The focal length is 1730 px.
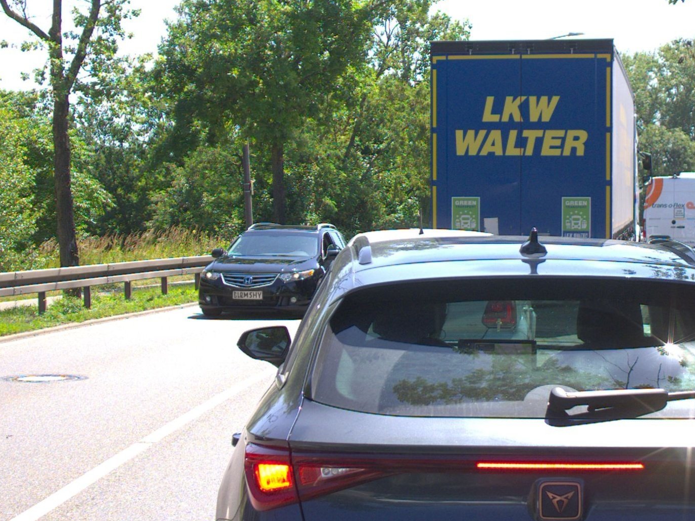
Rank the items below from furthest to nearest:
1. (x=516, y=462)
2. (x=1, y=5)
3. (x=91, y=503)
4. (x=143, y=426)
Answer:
(x=1, y=5) > (x=143, y=426) > (x=91, y=503) > (x=516, y=462)

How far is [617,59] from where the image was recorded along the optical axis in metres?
23.7

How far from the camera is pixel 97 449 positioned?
1142 cm

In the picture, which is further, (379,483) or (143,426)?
(143,426)

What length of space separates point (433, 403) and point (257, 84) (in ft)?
113

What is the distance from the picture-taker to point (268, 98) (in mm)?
40060

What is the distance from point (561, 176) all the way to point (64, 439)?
13.2 m

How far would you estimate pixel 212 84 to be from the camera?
39.3 meters

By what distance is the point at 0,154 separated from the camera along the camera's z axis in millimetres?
38128

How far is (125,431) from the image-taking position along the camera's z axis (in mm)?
12271

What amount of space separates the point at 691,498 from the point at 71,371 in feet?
44.4

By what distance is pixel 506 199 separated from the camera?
24.1 metres

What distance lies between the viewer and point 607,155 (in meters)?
23.9

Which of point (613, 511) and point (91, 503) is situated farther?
point (91, 503)

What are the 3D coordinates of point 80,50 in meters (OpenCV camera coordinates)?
(-4.30, -3.36, 27.88)

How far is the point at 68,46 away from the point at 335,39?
41.9 ft

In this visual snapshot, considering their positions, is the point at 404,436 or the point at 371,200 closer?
the point at 404,436

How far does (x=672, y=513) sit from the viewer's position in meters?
3.98

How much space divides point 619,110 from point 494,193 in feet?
6.83

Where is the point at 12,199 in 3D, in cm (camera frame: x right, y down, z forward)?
(-754, -137, 3906)

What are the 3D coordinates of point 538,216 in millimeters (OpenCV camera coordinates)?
(2663, -613, 24079)

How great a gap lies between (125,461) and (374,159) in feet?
155

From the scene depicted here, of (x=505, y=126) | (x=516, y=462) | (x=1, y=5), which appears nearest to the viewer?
(x=516, y=462)
